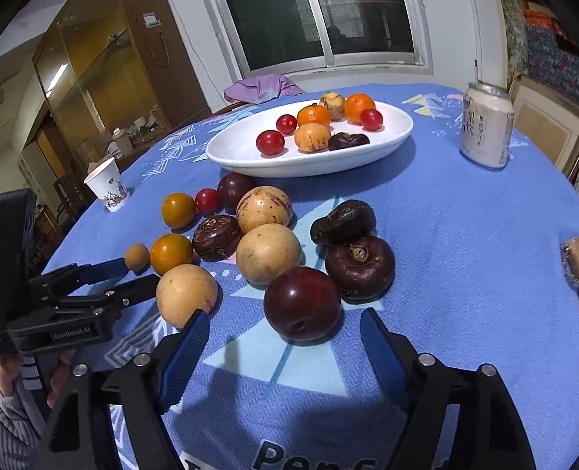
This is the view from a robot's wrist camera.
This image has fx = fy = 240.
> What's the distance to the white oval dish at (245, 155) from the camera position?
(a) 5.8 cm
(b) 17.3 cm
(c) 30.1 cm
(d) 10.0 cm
c
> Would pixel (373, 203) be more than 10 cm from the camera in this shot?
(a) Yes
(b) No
a
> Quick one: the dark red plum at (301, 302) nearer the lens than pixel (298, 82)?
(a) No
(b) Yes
b
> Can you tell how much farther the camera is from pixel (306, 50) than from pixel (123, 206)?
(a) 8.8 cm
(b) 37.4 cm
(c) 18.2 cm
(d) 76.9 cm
d
